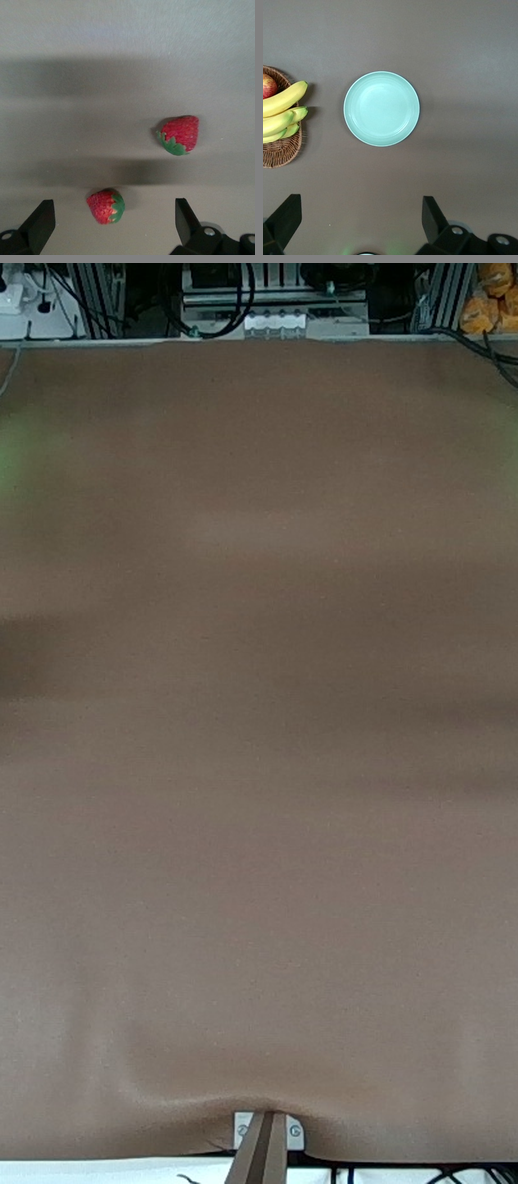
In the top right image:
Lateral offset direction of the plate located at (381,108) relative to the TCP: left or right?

Right

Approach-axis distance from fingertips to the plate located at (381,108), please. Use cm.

40.7 cm

